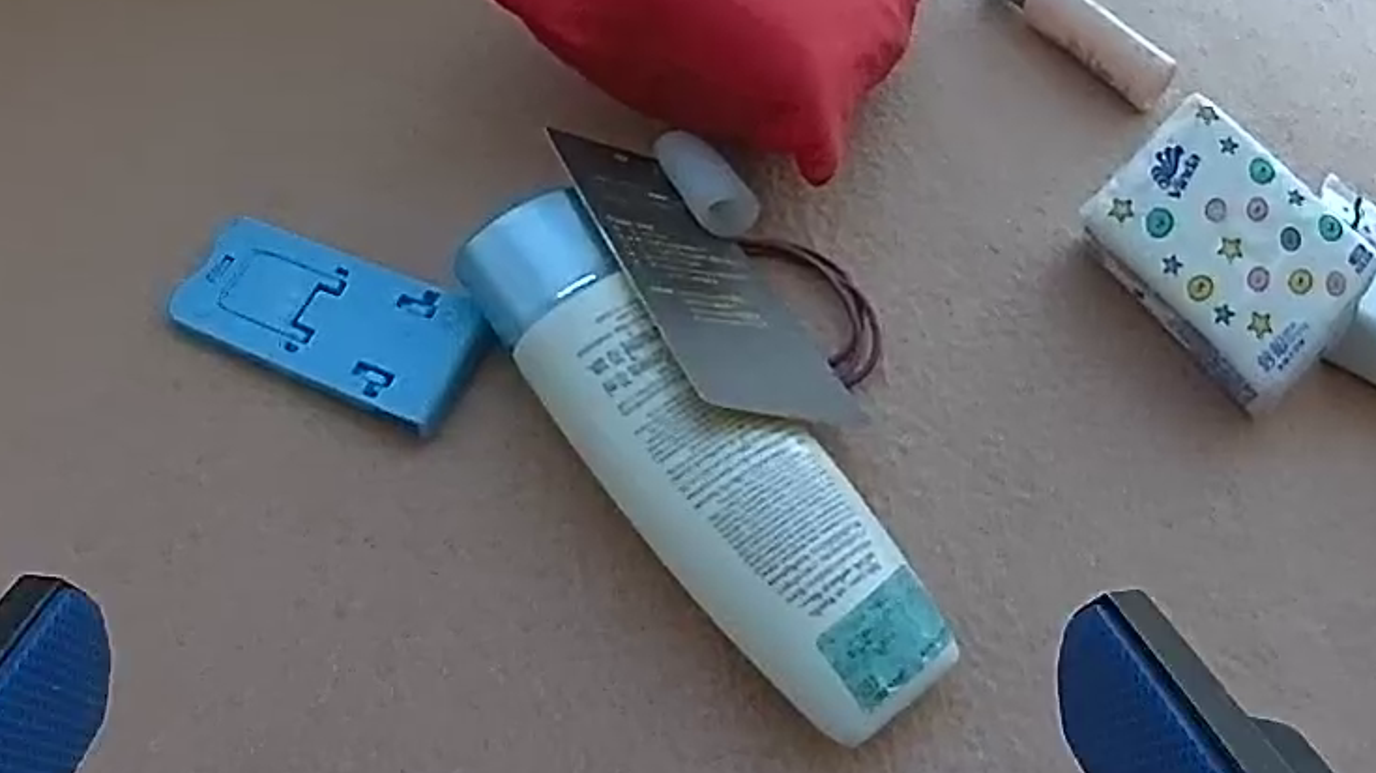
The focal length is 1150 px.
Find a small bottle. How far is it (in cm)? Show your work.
Pixel: (751, 513)
Endpoints: (631, 520), (754, 419)
Size in the image = √((754 − 631)² + (520 − 419)²) = 159 px
Physical size ≈ 3.3 cm
Depth = focal length × physical size ÷ size in the image = 1150 × 3.3 ÷ 159 = 23.9 cm
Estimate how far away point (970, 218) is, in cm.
31.2
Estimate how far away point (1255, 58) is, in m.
0.365
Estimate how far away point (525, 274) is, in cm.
26.0
